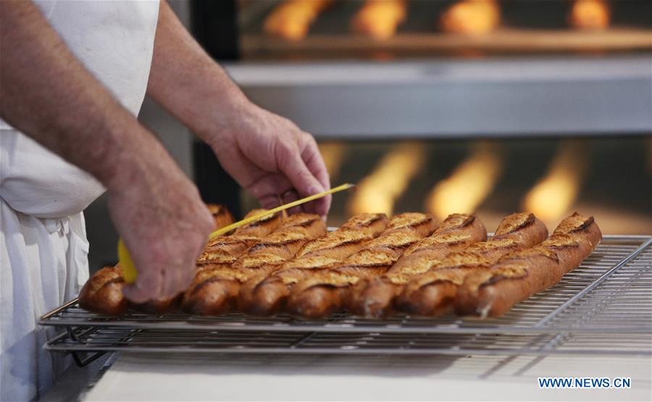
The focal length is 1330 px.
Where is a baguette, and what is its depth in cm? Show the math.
Location: (467, 262)
Opposite edges: (400, 310), (538, 220)
Size in pixels = √((538 - 400)² + (310 - 220)²) = 165 px
True size ≈ 21.0 cm
Distance from the camera = focal length · true size / size in pixels = 1330 · 21.0 / 165 = 169.3 cm
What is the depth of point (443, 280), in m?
1.637
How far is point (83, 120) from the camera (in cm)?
146.5
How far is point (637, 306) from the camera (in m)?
1.669
